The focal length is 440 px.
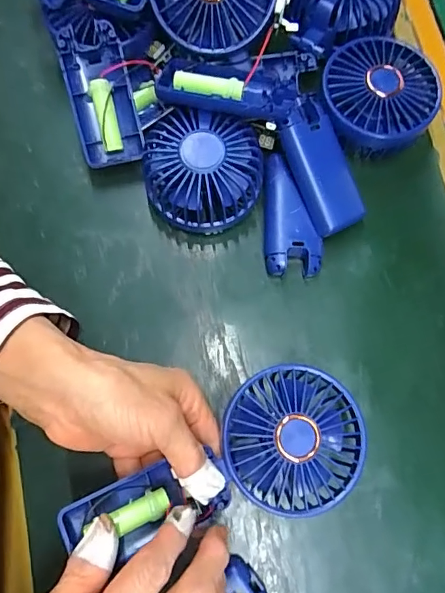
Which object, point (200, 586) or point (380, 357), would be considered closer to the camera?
point (200, 586)

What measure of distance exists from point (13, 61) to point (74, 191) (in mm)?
127

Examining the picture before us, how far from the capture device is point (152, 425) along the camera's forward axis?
0.232 m

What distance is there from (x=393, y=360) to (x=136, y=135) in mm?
250

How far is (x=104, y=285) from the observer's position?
0.327m

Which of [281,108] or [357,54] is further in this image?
[357,54]

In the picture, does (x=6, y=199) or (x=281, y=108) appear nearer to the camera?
(x=281, y=108)

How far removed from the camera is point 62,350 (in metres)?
0.239

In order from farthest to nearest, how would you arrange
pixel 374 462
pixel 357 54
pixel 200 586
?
pixel 357 54 > pixel 374 462 > pixel 200 586

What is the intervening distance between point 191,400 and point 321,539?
0.420 feet

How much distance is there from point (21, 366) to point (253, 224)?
0.192 m

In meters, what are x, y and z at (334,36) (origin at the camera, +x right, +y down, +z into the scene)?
(0.087, -0.201, 0.344)

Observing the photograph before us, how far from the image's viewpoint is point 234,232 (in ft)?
1.125

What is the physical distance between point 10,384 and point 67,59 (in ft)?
0.761

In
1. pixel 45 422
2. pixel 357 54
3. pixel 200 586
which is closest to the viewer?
pixel 200 586

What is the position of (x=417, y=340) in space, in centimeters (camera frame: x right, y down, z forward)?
(14.1, 3.2, 31.7)

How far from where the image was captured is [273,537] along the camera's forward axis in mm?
287

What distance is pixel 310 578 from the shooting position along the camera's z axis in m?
0.282

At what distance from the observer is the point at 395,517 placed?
0.289m

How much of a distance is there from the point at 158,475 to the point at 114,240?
0.564ft

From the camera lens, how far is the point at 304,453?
0.255 metres

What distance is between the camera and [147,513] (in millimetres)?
253

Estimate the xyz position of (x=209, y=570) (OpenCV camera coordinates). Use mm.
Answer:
(-6, 138, 222)
